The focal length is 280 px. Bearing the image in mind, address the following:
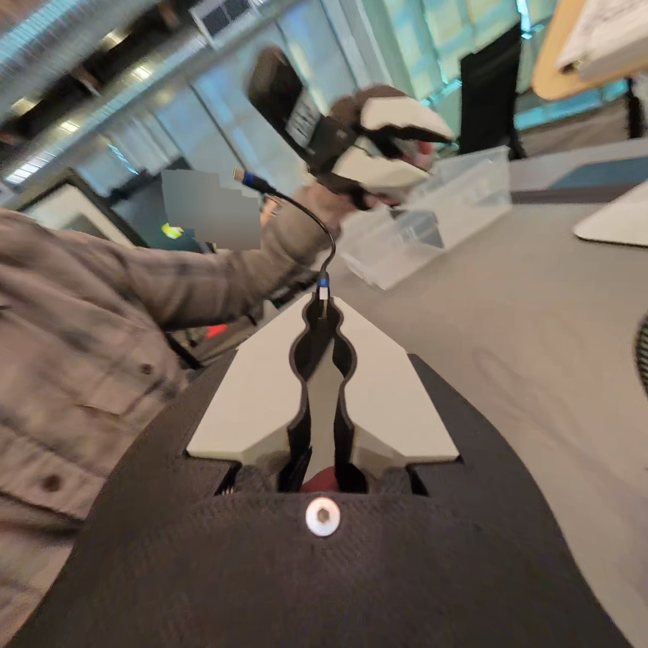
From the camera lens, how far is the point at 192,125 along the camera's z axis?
4292 millimetres

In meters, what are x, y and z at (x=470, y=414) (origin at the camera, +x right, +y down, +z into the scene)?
(0.039, 0.024, 0.074)

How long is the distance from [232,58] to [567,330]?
224.45 inches

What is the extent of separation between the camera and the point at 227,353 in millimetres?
93

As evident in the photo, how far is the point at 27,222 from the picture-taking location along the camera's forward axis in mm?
308

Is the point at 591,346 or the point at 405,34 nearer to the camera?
the point at 591,346

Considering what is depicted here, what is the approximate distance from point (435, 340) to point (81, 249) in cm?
45.2

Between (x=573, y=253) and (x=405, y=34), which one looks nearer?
(x=573, y=253)

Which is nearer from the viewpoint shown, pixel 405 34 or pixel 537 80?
pixel 537 80

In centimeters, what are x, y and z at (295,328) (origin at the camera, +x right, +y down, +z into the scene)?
(-1.1, 0.2, 10.6)

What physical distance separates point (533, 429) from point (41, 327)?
436 millimetres

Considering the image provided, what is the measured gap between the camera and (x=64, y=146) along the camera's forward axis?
3514 mm

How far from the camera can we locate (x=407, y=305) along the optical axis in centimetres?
43.9

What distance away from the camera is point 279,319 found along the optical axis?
112 millimetres

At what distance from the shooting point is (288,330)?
105mm

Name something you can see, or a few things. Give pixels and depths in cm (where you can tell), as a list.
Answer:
- counter (493, 335): 30.5 cm
- short black USB cable (324, 279)

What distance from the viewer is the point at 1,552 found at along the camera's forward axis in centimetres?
16.3

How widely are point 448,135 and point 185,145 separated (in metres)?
5.42
